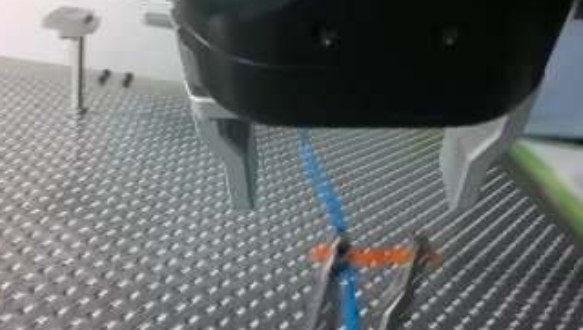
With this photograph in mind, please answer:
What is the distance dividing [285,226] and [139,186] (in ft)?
0.450

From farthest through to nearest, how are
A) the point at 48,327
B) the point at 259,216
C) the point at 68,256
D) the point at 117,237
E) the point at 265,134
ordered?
the point at 265,134 → the point at 259,216 → the point at 117,237 → the point at 68,256 → the point at 48,327

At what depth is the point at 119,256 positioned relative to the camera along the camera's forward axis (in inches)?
16.09

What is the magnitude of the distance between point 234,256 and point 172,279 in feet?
0.183

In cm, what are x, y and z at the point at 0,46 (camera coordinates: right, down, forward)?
(-58.4, -23.8, 114.1)

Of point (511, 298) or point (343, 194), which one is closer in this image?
point (511, 298)

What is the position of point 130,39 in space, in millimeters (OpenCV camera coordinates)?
(-329, -257, 1150)

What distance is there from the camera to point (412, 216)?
0.544m

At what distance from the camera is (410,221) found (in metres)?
0.532

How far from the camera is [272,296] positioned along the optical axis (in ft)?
1.298

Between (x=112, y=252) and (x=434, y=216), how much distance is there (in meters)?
0.309

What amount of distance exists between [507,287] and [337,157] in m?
0.249

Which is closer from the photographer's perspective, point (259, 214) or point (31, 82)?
point (259, 214)

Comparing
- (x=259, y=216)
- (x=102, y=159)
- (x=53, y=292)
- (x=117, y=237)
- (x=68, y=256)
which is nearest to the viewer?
(x=53, y=292)

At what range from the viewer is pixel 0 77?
0.687 metres

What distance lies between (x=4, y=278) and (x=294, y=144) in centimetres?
35.6

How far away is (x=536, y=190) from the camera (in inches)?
25.88

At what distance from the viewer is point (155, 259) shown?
412 millimetres

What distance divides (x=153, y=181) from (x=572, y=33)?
102.6cm

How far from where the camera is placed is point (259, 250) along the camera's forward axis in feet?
1.471

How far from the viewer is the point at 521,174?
698mm

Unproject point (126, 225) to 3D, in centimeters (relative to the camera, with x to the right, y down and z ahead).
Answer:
(-13.1, 4.8, 44.5)

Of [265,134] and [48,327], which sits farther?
[265,134]
